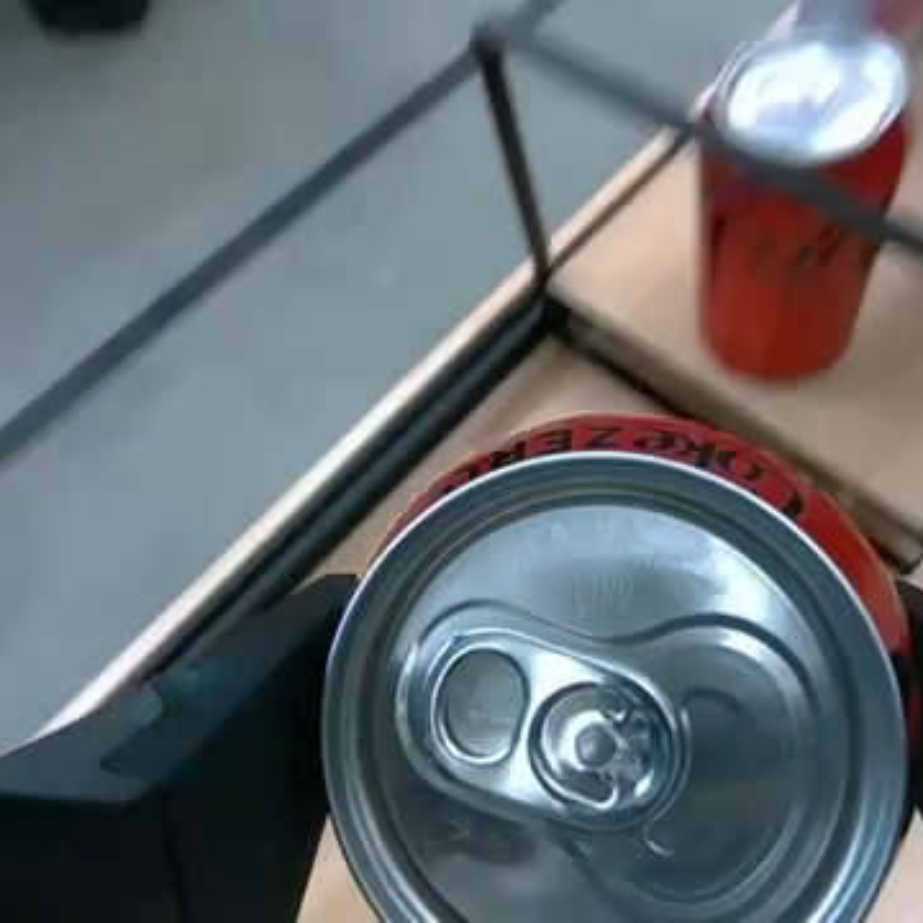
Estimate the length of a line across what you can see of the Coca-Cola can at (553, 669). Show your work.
Actual span ≈ 5.4 cm
Edges: (329, 669), (906, 669)
Apparent span = 906 − 329 = 577 px
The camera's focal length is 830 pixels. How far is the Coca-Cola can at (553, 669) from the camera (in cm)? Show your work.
Distance = focal length × actual span / apparent span = 830 × 5.4 / 577 = 7.8 cm
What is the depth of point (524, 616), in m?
0.078
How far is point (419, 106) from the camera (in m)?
1.760
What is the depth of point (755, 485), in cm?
7.7
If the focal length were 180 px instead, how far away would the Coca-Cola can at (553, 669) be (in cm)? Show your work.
Distance = focal length × actual span / apparent span = 180 × 5.4 / 577 = 1.7 cm
